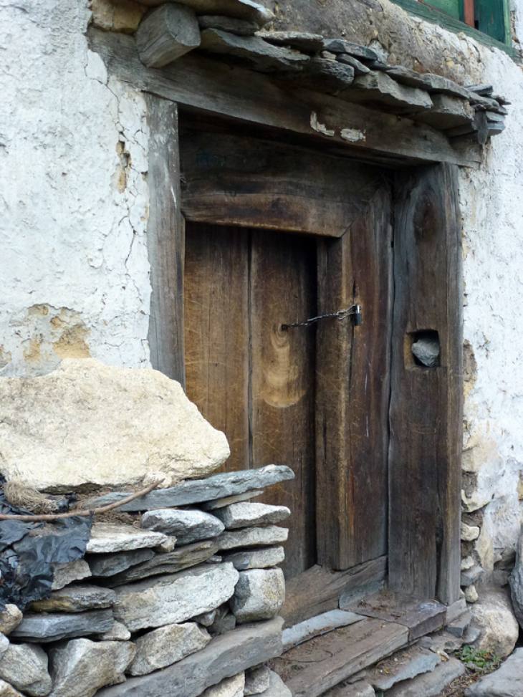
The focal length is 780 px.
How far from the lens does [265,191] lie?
2.77m

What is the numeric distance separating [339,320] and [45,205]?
57.3 inches

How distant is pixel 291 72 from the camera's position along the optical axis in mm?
2340

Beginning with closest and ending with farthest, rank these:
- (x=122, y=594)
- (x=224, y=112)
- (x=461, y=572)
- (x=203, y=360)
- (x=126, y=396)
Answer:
1. (x=122, y=594)
2. (x=126, y=396)
3. (x=224, y=112)
4. (x=203, y=360)
5. (x=461, y=572)

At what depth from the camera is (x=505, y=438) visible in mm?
3588

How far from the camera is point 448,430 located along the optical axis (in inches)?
126

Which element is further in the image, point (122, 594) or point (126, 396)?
point (126, 396)

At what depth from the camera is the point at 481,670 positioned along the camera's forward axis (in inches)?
124

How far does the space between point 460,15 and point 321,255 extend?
56.9 inches

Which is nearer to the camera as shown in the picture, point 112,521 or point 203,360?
point 112,521

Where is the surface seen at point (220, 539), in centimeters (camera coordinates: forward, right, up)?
(188, -10, -46)

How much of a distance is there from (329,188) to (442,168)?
1.68 ft

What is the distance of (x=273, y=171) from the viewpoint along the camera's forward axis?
9.18 ft

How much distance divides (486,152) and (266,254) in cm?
117

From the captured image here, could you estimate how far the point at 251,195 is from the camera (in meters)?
2.72

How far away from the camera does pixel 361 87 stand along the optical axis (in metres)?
2.53

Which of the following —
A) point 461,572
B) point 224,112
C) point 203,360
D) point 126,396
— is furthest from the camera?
point 461,572

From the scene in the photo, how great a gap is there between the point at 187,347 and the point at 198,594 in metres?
1.14

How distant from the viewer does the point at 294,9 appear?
2576 mm

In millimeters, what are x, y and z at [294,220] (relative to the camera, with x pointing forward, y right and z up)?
(2877, 123, 472)

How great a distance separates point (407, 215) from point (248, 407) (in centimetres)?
108

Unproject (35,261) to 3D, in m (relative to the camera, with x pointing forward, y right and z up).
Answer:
(1.91, -0.55, 0.21)

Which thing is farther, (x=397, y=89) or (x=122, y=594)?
(x=397, y=89)
